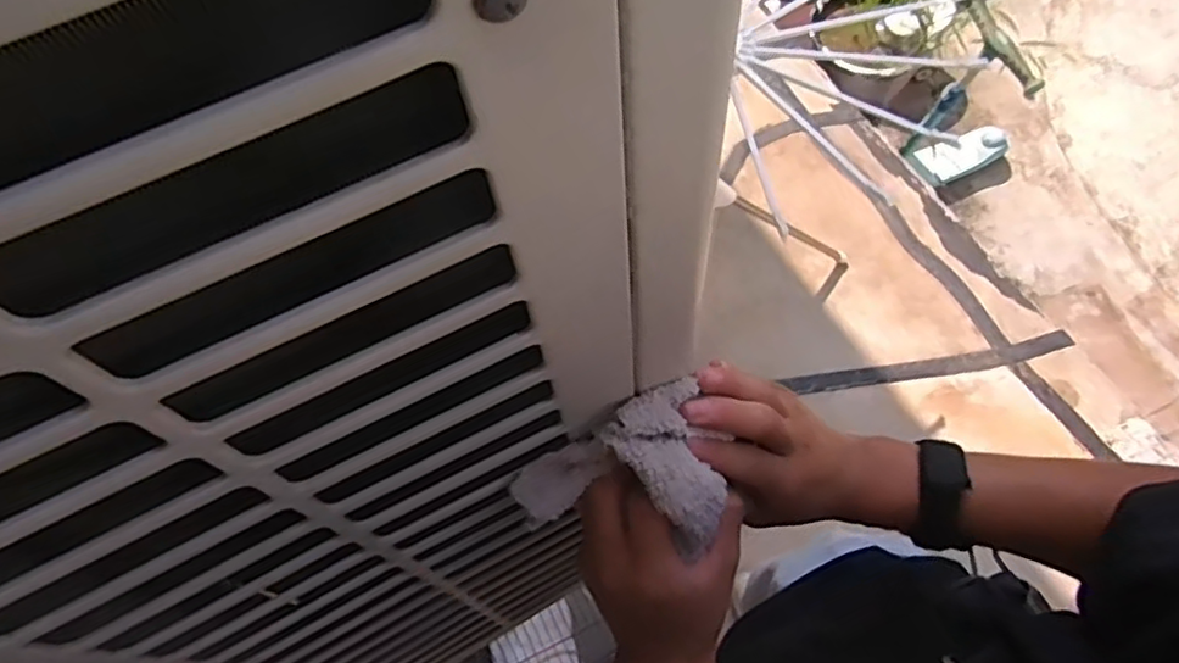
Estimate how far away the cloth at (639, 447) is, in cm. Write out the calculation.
Edge pixels: (508, 486), (727, 486)
True size ≈ 9.9 cm
Apparent size = 727 − 508 = 219 px
Focal length ≈ 750 px
Depth = focal length × true size ÷ apparent size = 750 × 9.9 ÷ 219 = 33.9 cm
